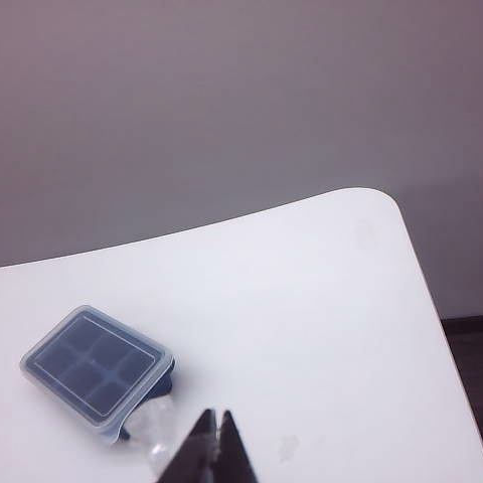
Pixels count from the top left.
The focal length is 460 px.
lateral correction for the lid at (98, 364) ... Left.
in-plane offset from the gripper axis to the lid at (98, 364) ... Left: 111 mm, down: 169 mm.
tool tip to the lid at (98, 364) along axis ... 172 mm.
